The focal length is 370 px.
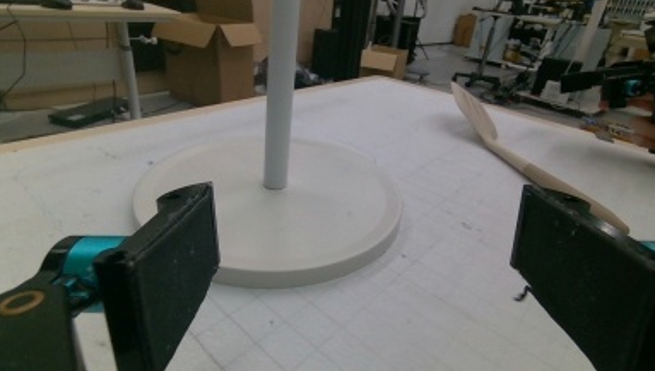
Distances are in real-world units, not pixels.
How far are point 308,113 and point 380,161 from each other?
15.8 centimetres

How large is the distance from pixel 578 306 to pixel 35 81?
2.05m

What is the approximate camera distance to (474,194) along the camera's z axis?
0.35m

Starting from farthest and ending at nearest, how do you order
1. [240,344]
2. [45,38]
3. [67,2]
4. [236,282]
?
[45,38] → [67,2] → [236,282] → [240,344]

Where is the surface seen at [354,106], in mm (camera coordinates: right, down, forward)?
(41, -117, 553)

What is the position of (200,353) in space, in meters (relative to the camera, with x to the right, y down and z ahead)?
(-0.060, 0.080, 0.177)

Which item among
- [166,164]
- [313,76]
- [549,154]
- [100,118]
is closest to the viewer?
[166,164]

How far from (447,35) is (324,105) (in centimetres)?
503.7

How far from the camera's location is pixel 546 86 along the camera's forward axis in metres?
3.28

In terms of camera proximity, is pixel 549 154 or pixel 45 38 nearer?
pixel 549 154

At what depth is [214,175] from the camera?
0.31 meters

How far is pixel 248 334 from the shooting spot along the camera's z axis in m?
0.19

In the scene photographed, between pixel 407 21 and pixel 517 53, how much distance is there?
1.62 m

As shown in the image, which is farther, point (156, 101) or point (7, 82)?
point (156, 101)

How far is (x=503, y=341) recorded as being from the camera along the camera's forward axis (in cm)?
20.0

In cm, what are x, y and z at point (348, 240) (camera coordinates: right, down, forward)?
(1.4, 3.6, 24.8)

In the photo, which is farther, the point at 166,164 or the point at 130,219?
the point at 166,164

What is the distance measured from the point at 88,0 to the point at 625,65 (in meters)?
1.74

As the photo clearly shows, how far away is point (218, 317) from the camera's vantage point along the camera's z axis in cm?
19.6

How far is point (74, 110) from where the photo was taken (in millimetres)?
2038

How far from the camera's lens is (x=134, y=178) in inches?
12.27

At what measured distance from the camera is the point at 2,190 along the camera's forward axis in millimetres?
279

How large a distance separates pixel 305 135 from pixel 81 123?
2.00 metres
